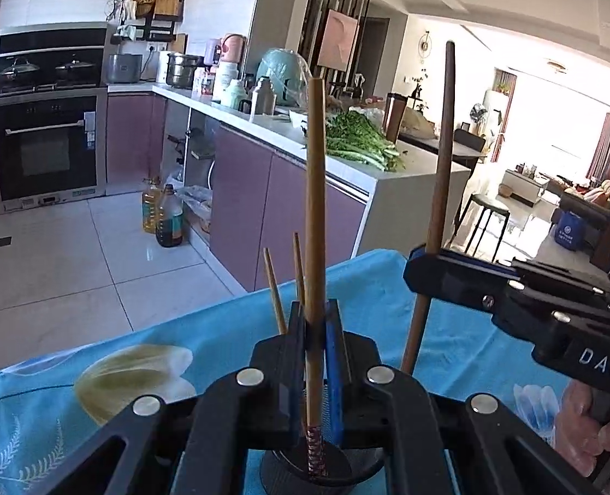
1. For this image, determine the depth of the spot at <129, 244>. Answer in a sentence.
Relative to the camera, the spot at <129, 244> sits at a depth of 1.723 m.
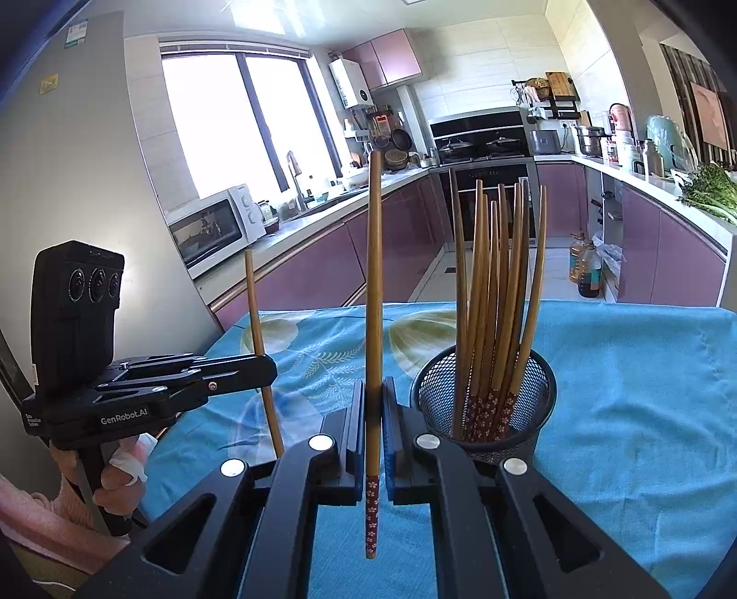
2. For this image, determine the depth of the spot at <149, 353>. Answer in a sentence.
Relative to the camera, the spot at <149, 353> sits at a depth of 0.448 m.
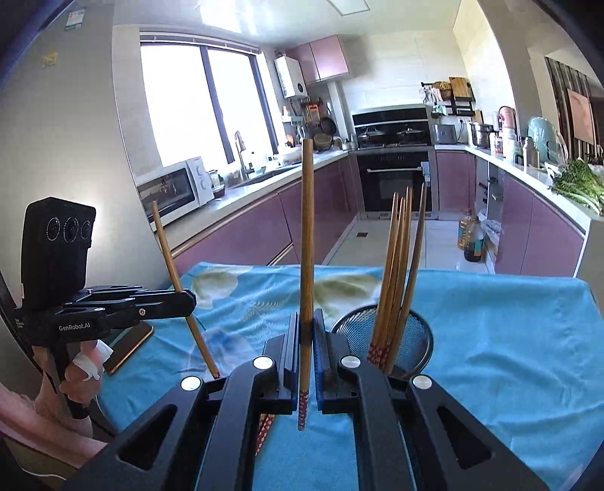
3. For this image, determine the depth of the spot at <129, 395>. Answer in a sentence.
Relative to the camera, the spot at <129, 395> sits at a depth of 0.252 m.
